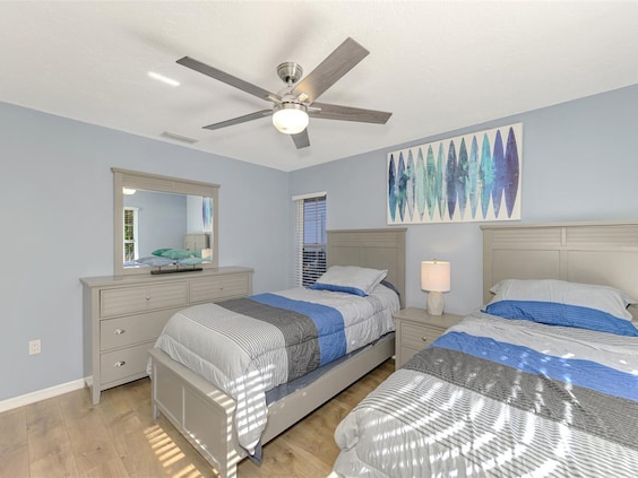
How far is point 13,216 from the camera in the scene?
90.7 inches

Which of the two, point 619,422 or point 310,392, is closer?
point 619,422

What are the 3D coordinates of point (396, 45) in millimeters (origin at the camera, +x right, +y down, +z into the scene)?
(444, -1110, 1647)

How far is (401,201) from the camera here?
128 inches

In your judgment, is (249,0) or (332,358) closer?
(249,0)

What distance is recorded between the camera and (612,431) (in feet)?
2.87

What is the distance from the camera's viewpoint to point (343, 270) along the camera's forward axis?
331 centimetres

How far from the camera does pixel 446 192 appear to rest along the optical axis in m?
2.92

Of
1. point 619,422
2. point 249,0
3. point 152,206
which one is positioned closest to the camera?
point 619,422

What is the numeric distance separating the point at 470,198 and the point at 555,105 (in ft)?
3.09

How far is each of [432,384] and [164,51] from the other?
227cm

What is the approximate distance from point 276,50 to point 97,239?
2.46 metres

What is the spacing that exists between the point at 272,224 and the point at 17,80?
2.93 meters

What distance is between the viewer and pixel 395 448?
3.12 feet

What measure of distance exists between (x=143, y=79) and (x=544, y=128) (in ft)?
10.4

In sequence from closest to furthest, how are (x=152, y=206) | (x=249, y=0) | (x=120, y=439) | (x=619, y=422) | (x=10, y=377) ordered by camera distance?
(x=619, y=422), (x=249, y=0), (x=120, y=439), (x=10, y=377), (x=152, y=206)

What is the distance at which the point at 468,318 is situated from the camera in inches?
82.4

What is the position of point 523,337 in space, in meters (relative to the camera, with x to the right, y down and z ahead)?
(1.18, 0.57, 1.67)

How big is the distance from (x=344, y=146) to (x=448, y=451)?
10.2 feet

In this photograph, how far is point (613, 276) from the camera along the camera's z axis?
2116 mm

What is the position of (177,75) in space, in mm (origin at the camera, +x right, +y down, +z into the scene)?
(-973, -1124, 1936)

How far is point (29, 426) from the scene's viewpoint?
6.72 feet
